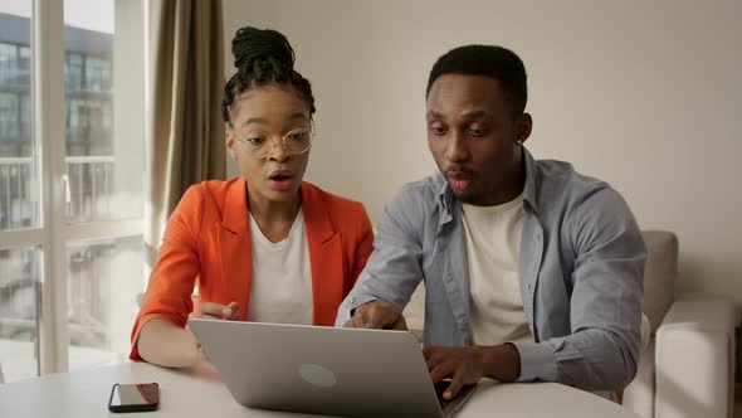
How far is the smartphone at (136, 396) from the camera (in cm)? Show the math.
Opposite edges: (109, 398), (159, 397)
Real size parallel to the image plane ≈ 7.8 cm
Size in pixels = sqrt((159 - 109)^2 + (398 - 397)^2) = 50 px
Focal length ≈ 830 px
Depth = focal length * real size / size in pixels = 830 * 7.8 / 50 = 129.5 cm
